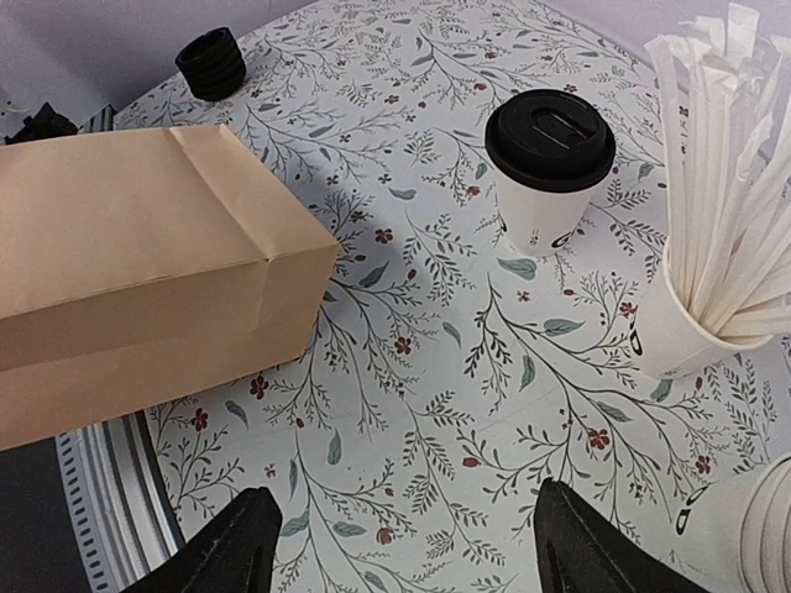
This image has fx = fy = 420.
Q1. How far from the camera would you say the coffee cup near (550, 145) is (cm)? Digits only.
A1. 23.4

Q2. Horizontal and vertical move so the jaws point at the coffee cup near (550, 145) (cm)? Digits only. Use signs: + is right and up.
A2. +9.3, +6.9

